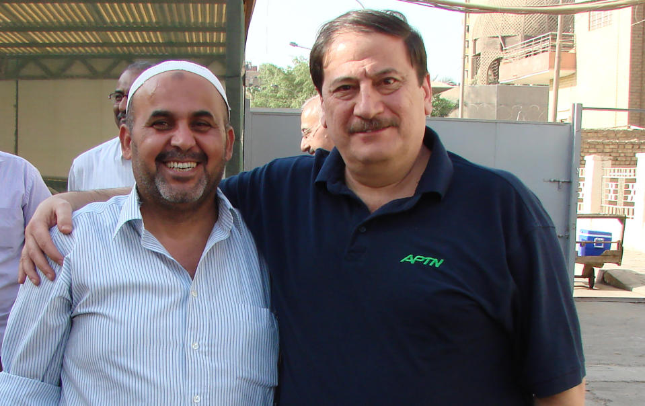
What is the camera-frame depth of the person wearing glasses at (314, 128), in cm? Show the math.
Opposite edges: (312, 96), (327, 150)
Actual size across the line of sight ≈ 34.6 cm
Apparent size = sqrt((327 - 312)^2 + (150 - 96)^2) = 56 px
Focal length ≈ 590 px
Distance = focal length * actual size / apparent size = 590 * 34.6 / 56 = 364.5 cm
